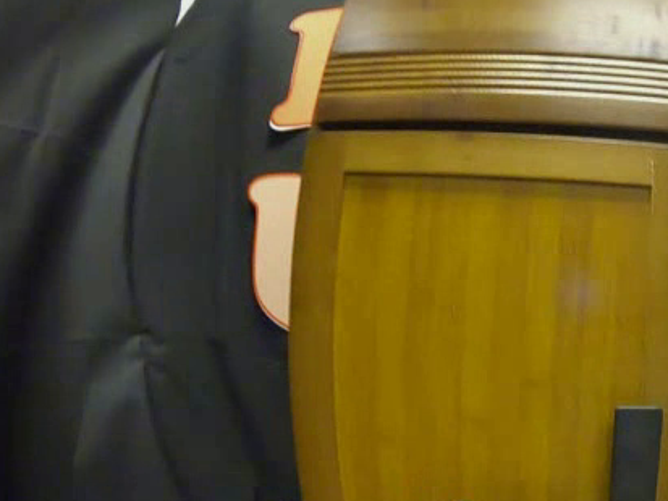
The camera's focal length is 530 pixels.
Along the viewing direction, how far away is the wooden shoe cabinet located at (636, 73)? 0.298 meters.
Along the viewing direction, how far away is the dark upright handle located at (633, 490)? 0.252 meters.
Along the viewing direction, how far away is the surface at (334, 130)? 0.387 meters.
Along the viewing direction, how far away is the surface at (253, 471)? 1.000 meters.
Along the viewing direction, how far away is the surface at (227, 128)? 1.031 meters.
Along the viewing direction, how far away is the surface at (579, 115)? 0.311 meters.
